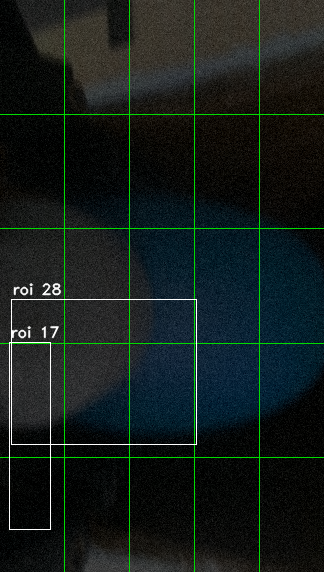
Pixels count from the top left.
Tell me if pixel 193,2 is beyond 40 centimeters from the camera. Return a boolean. false
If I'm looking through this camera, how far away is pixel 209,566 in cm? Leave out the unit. 7.1
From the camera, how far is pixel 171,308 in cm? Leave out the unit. 7.0
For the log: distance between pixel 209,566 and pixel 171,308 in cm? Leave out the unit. 5.0
